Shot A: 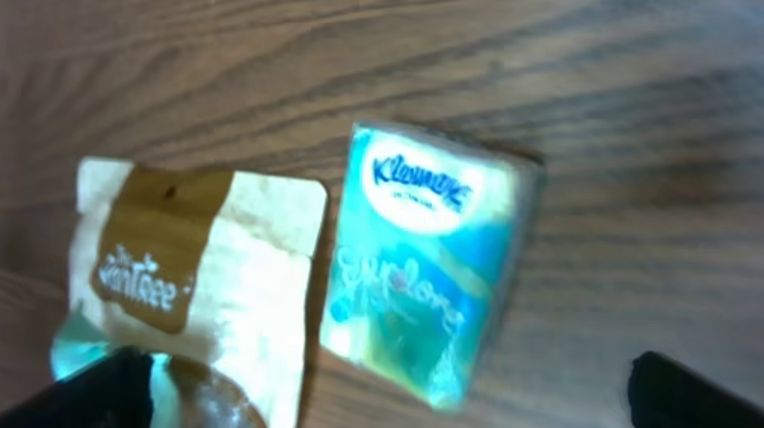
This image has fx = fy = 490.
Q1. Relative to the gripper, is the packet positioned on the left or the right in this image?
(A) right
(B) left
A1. B

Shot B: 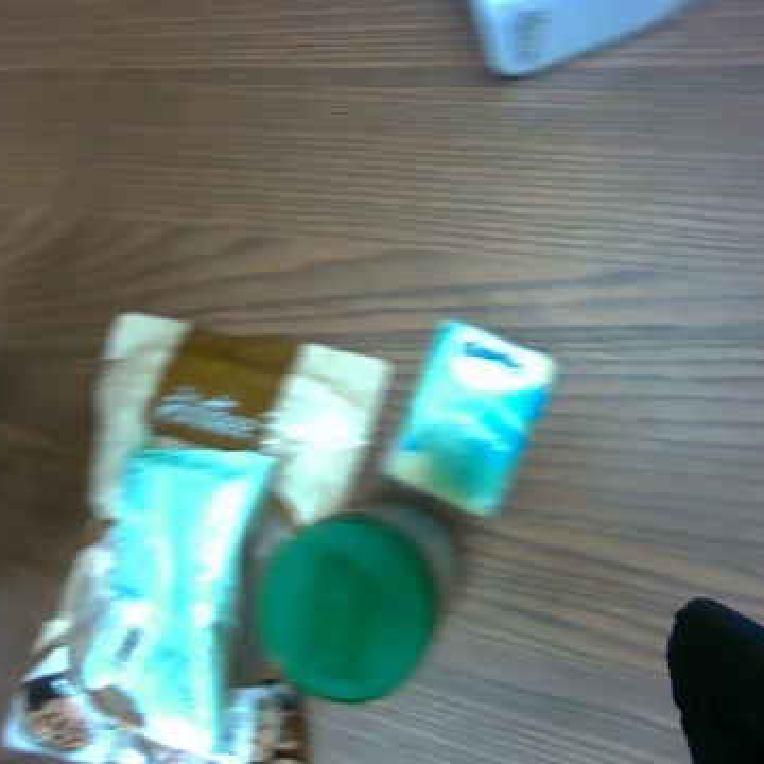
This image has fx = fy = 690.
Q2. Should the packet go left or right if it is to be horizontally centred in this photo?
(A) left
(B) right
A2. B

